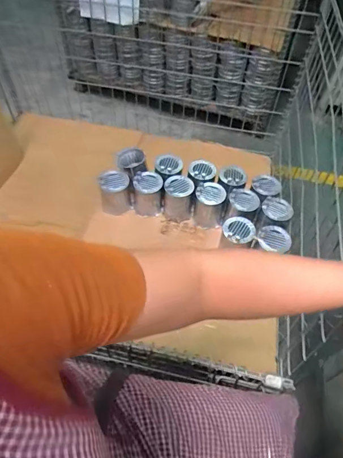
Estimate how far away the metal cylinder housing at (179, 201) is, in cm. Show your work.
Endpoints: (179, 175), (178, 222)
Real size: about 14.7 cm
Size in the image = sqrt((179 - 178)^2 + (222 - 175)^2) = 47 px
Focal length: about 350 px
Depth = focal length * real size / size in the image = 350 * 14.7 / 47 = 109.5 cm
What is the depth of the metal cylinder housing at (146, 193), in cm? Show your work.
Endpoints: (147, 171), (147, 216)
Real size: about 14.1 cm
Size in the image = 216 - 171 = 45 px
Depth = focal length * real size / size in the image = 350 * 14.1 / 45 = 109.7 cm
